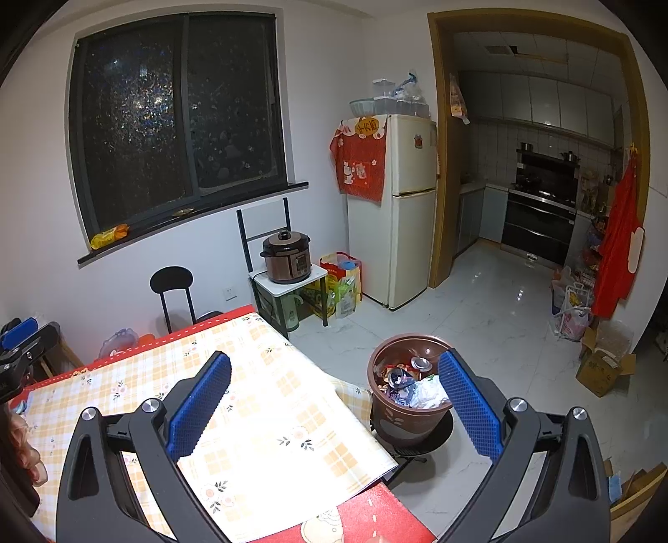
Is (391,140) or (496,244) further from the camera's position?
(496,244)

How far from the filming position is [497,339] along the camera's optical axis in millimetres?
1494

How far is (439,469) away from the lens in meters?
0.83

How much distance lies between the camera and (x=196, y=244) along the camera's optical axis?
1381mm

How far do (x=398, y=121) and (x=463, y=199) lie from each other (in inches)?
53.77

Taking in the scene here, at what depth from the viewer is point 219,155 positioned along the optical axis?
140.1 centimetres

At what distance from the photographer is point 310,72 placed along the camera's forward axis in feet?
4.52

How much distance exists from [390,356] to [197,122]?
1620mm

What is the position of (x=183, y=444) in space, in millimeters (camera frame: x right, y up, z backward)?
(-51, -57, -63)

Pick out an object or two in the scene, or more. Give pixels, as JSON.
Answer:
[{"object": "red apron", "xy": [617, 247]}]

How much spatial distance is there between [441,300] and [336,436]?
180.5 centimetres

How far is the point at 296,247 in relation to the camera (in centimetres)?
140.5

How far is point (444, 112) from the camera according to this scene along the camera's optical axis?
4.607 feet

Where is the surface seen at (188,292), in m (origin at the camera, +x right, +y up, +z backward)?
(-0.692, -0.067, -1.095)

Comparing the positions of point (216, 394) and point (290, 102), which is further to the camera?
point (290, 102)

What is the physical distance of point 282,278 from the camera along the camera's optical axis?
1468mm

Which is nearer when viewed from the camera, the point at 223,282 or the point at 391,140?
the point at 391,140

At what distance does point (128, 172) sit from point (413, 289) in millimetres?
2149
